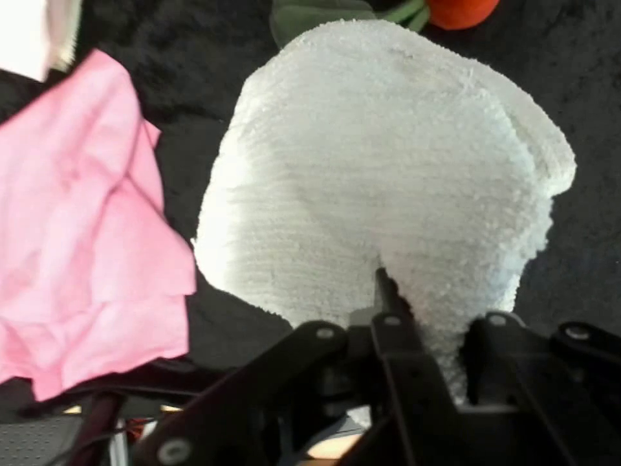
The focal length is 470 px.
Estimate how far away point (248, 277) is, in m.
0.164
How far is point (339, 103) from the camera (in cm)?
15.4
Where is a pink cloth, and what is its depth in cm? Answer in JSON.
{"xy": [64, 240], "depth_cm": 35.3}
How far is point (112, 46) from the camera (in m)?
0.374
